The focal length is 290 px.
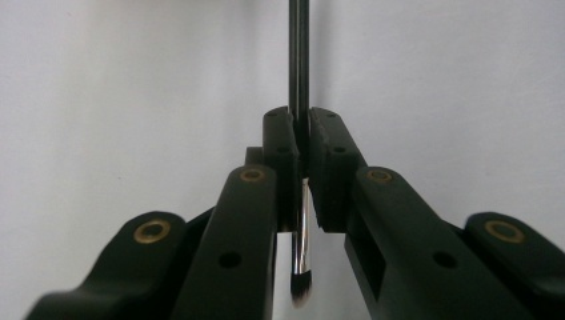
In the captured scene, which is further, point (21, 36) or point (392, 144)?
point (21, 36)

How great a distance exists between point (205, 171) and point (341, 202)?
8.7 cm

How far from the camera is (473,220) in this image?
65mm

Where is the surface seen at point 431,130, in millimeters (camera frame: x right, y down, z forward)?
(74, -15, 144)

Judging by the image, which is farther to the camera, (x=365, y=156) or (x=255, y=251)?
(x=365, y=156)

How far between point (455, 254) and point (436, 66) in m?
0.12

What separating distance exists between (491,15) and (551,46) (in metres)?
0.03

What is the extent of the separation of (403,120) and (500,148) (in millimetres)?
49

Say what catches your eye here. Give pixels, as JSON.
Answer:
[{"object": "brush", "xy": [299, 134]}]

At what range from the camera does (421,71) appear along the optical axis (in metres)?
0.15

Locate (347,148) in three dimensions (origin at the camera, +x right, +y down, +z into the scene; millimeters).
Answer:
(19, -3, 87)

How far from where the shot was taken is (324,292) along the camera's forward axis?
0.14 m

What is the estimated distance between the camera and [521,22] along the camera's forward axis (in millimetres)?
143

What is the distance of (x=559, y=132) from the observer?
13.9 cm

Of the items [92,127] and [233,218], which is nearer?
[233,218]

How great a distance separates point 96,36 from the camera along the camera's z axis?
16.2cm

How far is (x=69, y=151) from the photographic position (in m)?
0.16

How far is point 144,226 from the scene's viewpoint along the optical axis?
64 mm
